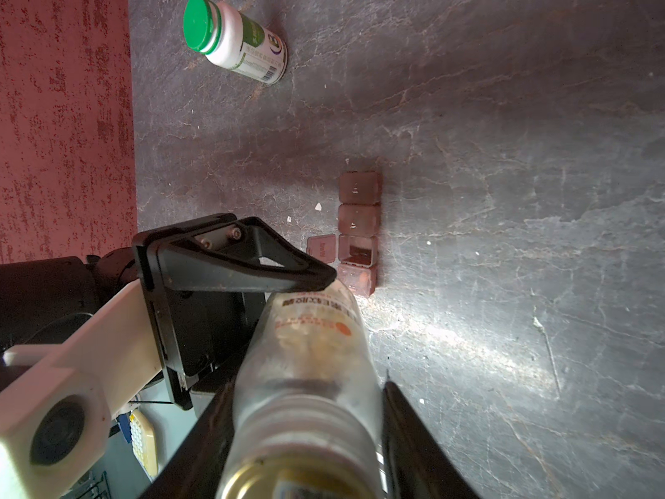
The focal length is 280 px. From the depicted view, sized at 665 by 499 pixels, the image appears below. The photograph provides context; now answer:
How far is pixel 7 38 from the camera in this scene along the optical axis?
1.372 ft

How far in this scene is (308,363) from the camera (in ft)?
0.27

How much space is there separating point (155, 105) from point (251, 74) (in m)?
0.33

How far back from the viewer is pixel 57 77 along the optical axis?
0.48 metres

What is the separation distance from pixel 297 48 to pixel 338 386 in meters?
0.34

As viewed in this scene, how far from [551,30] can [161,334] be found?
0.31 meters

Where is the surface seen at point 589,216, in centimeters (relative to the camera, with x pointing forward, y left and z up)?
(20.9, -17.2, 2.1)

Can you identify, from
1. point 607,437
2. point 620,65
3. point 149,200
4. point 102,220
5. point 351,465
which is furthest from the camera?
point 102,220

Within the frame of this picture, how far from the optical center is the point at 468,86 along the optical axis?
23.2 cm

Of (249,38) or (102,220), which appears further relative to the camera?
(102,220)

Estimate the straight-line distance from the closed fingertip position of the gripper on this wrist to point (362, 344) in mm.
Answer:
28

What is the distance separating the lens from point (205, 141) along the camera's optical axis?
427 mm

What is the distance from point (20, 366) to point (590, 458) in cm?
34.6

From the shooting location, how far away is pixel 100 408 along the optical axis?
10.0 cm

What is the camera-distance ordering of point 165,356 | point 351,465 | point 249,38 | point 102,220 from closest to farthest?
1. point 351,465
2. point 165,356
3. point 249,38
4. point 102,220

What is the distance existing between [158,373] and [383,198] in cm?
22.9

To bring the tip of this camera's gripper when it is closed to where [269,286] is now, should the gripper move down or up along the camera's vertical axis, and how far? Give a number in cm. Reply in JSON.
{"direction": "up", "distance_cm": 3.3}

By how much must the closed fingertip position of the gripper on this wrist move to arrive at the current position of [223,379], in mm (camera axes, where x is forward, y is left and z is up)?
(54, 48, -18)

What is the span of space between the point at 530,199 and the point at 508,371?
0.428 feet

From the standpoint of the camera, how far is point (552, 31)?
203 mm

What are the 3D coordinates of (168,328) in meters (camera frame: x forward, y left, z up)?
(0.140, 0.087, -0.039)

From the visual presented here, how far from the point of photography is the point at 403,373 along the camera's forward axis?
299 mm

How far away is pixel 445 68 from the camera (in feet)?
0.78

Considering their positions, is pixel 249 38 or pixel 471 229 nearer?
pixel 471 229

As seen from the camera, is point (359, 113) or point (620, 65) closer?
point (620, 65)

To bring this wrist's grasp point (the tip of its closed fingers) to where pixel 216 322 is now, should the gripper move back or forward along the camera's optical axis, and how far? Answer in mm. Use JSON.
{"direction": "forward", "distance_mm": 67}

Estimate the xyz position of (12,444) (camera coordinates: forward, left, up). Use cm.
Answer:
(7.2, 9.2, -5.3)
